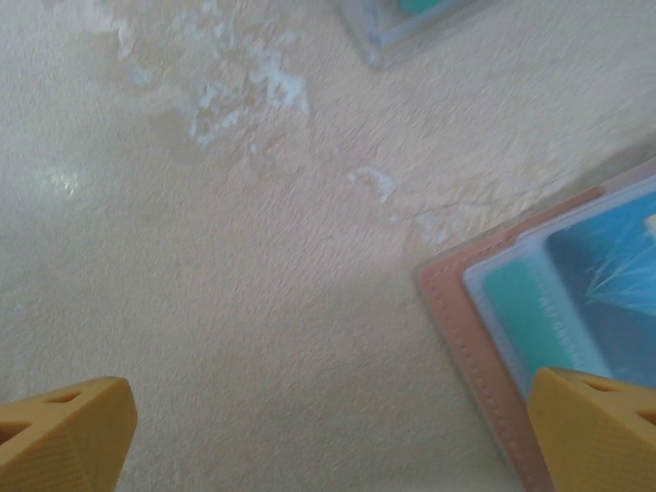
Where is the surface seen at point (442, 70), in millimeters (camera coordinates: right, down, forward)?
(38, -55, 126)

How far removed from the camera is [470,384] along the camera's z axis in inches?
4.45

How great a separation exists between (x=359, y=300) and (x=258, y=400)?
43mm

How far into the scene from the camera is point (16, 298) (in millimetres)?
134

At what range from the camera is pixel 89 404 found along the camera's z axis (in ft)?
0.257

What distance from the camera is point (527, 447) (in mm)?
108

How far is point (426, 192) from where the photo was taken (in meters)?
0.122

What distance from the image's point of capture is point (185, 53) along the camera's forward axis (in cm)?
13.8

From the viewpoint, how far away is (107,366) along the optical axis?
127 mm

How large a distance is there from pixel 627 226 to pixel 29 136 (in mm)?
192

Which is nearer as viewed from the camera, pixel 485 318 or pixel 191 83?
pixel 485 318

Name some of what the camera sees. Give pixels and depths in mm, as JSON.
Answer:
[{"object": "teal card", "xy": [523, 324], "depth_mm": 108}]

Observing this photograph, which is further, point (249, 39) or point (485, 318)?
point (249, 39)

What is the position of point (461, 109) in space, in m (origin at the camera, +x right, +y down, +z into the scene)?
(0.043, -0.042, 0.124)

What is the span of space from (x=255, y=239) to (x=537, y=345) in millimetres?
87

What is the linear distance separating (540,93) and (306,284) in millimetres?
93

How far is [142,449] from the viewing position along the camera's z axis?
4.81 inches
